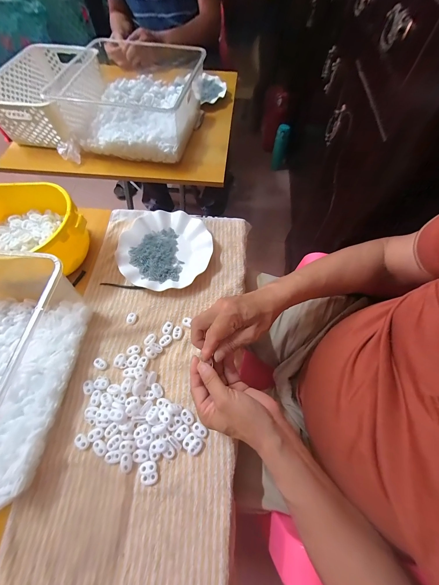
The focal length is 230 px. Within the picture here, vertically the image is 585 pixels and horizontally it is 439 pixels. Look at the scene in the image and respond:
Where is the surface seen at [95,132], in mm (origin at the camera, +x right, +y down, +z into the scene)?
(-310, -401, 573)

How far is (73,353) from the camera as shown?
353mm

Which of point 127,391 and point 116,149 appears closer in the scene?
point 127,391

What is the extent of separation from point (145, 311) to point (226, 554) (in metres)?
0.344

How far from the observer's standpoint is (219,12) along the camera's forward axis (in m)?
0.909

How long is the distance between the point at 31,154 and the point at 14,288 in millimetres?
419

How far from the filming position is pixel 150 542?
28.1 cm

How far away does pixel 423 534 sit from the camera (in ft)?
0.619

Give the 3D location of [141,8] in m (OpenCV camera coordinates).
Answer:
(-0.288, -1.052, 0.850)

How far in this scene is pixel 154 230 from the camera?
0.484 m

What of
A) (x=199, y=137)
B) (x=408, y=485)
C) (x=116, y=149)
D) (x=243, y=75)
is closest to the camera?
(x=408, y=485)

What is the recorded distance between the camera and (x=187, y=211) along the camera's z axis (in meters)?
1.304

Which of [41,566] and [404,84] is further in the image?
[404,84]

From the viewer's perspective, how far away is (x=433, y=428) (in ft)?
0.685

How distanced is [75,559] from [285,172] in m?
1.640

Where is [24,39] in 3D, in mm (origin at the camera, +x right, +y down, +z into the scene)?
(-810, -1050, 953)

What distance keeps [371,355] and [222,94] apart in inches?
35.30

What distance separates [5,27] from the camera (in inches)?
36.33

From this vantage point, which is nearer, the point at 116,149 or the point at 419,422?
the point at 419,422

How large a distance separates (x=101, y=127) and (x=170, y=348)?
577 millimetres

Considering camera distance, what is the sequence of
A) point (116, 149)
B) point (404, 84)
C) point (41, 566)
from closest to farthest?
point (41, 566)
point (404, 84)
point (116, 149)

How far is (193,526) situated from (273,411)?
0.572 feet

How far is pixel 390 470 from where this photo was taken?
0.224 meters
